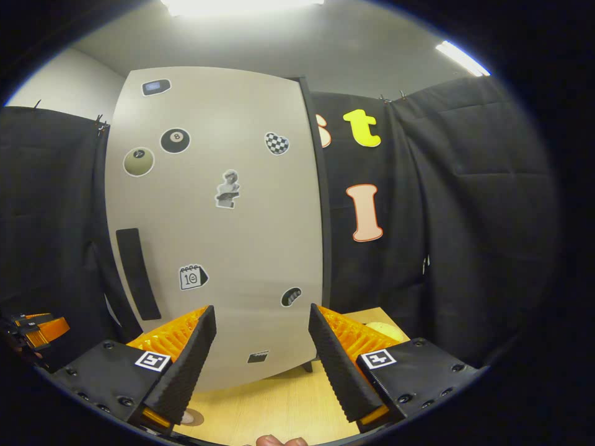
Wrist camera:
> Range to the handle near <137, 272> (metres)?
about 0.177 metres
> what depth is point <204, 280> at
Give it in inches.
about 9.7 inches
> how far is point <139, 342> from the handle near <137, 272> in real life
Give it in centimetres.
about 16.6 centimetres
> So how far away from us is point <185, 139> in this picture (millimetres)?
about 211 millimetres
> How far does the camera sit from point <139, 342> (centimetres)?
about 5.8 centimetres
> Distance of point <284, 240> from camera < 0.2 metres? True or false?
false
